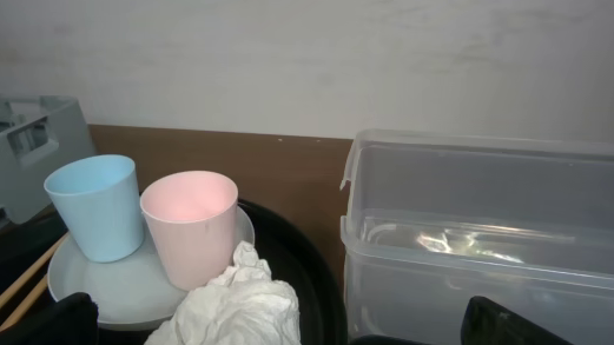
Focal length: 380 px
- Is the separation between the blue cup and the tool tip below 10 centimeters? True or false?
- False
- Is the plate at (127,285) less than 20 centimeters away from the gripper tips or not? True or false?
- False
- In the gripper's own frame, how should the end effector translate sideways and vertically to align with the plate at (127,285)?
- 13.5 centimeters left, 16.1 centimeters down
